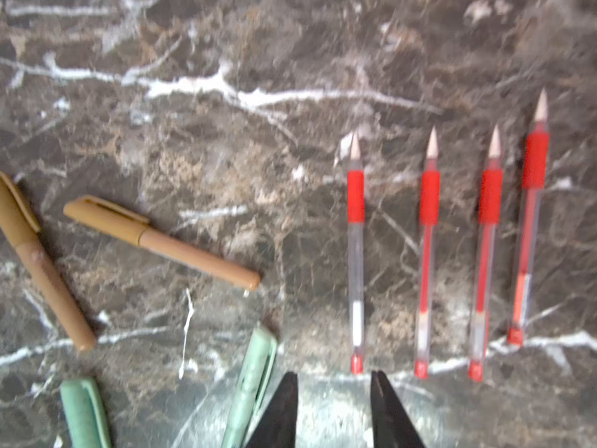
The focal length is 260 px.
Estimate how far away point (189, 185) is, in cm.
17.7
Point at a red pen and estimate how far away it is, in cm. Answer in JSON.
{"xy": [535, 156], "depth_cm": 14.9}
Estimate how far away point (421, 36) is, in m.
0.165
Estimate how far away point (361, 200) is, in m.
0.160
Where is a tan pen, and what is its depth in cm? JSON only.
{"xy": [94, 211], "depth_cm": 17.1}
